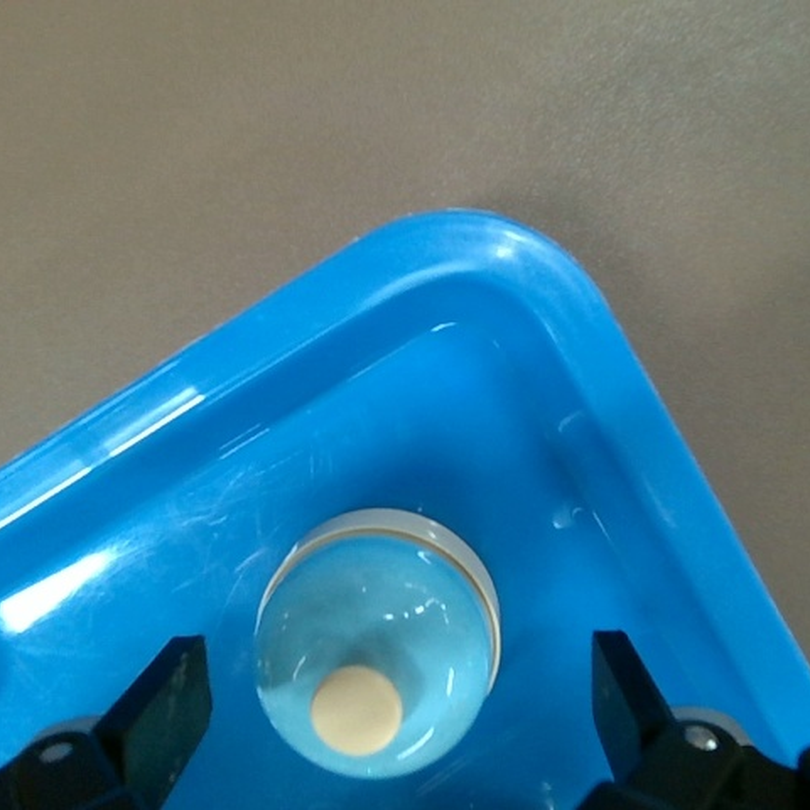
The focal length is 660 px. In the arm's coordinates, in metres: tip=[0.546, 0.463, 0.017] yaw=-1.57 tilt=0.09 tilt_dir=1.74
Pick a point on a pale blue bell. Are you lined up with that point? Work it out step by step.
Pale blue bell: pixel (380, 638)
Spot straight below the gripper: (399, 645)
Gap right in the image: about -0.001 m
Gap up in the image: about 0.012 m
Image right, in the arm's axes = (cos(yaw), sin(yaw)) = (cos(-1.57), sin(-1.57)) = (0.001, -1.000)
Image up, in the arm's axes = (-sin(yaw), cos(yaw)) = (1.000, 0.001)
Move = gap right * image right + gap up * image up = -0.001 * (0.001, -1.000) + 0.012 * (1.000, 0.001) = (0.012, 0.001) m
Target = tip + move = (0.546, 0.463) + (0.012, 0.001) = (0.558, 0.464) m
Distance to move = sqrt(0.012^2 + 0.001^2) = 0.012 m
Lined up (within 0.02 m)? 0.012 < 0.02, so yes
